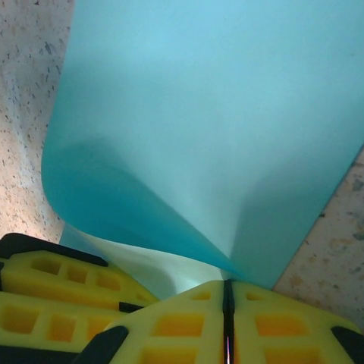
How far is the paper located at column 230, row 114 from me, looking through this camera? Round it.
0.08 m

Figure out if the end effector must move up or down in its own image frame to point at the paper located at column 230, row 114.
up

